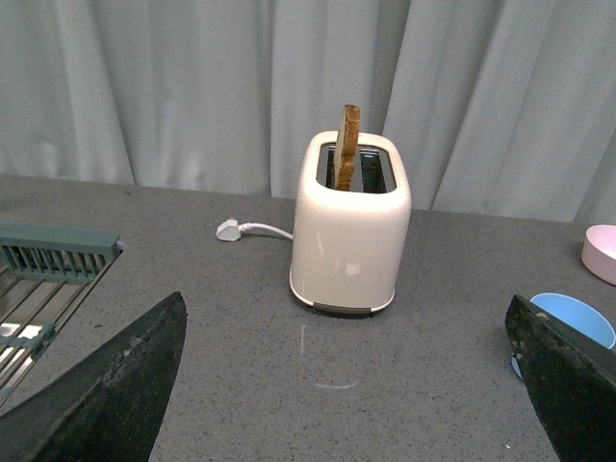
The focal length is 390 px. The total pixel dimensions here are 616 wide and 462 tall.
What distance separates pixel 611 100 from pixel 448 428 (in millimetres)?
566

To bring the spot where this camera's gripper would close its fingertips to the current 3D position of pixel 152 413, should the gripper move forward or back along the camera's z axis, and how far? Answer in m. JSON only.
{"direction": "back", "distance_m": 0.019}

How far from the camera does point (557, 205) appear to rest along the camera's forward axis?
69.6 cm

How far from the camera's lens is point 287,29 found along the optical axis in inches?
22.69

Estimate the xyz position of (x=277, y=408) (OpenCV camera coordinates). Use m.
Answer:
(-0.029, 0.169, 0.377)

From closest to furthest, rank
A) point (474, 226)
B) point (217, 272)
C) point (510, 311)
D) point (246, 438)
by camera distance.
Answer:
point (510, 311) < point (246, 438) < point (217, 272) < point (474, 226)

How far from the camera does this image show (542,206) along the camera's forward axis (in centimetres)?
69.9

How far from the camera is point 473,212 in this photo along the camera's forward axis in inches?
28.01

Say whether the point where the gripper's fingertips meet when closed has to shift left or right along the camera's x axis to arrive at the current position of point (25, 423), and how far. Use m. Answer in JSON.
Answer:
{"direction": "left", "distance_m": 0.054}

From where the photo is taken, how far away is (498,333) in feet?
1.556

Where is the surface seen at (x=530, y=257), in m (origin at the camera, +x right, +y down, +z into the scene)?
(0.362, 0.034, 0.618)

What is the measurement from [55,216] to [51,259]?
0.090 metres

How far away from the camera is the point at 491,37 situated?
54.3cm

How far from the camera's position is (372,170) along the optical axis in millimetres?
532

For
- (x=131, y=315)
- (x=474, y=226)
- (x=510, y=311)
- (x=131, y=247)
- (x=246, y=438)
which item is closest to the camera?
(x=510, y=311)

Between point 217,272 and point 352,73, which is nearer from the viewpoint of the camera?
point 217,272

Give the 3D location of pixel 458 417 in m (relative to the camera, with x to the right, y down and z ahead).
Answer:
(0.151, 0.180, 0.380)

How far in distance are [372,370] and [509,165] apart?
46.1 cm

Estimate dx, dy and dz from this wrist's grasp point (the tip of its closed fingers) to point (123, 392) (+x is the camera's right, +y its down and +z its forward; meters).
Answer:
(-0.045, 0.011, -0.030)

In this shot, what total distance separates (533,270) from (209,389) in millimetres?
499

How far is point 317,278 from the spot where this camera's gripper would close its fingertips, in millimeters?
348

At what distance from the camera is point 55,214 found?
657 mm

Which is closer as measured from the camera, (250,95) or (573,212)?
(250,95)

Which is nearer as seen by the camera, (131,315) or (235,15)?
(131,315)

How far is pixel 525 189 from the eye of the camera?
0.685 meters

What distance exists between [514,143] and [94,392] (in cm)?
72.0

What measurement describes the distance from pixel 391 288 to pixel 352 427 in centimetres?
17.1
